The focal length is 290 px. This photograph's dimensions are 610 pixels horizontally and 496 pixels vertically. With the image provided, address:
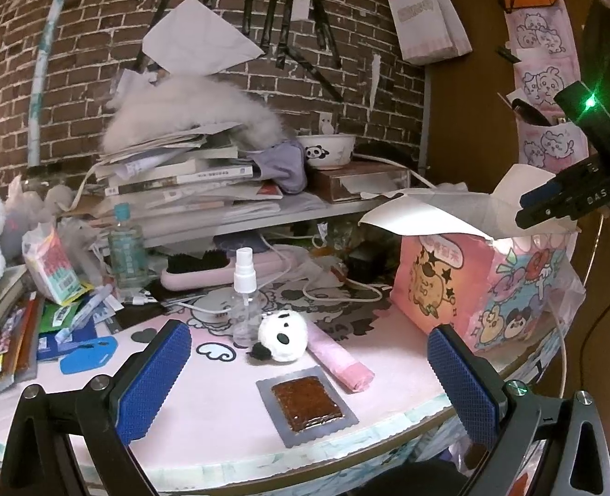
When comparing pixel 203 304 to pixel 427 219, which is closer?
pixel 427 219

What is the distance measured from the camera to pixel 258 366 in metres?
0.243

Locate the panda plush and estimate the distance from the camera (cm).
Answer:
(282,337), 24.7 cm

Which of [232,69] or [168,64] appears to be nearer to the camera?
[168,64]

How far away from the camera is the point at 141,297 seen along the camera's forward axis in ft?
1.030

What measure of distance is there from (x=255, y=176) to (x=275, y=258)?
5.70 inches

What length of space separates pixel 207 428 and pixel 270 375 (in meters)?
0.078

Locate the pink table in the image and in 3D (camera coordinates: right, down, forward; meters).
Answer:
[195, 409], at (-0.085, 0.126, 0.185)

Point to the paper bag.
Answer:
(482, 293)

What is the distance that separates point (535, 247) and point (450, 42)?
25.82 inches

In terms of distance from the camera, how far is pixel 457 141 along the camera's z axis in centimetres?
70.3

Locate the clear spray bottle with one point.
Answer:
(245, 293)

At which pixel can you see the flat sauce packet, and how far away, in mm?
(307,404), 201 mm

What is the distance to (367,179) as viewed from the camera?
0.475 m

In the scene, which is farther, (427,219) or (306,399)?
(427,219)

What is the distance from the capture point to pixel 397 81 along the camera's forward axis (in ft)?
2.556

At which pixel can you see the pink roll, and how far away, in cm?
(342, 363), 23.9 cm

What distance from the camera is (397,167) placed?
0.505 metres

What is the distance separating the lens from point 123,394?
6.2 cm

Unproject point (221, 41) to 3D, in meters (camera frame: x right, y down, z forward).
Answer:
(-0.216, -0.530, 0.570)

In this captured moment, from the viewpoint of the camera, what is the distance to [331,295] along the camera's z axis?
37.6 cm

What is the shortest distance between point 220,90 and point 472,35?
70.5cm

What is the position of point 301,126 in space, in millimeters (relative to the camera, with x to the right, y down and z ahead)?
(-9, -334, 735)
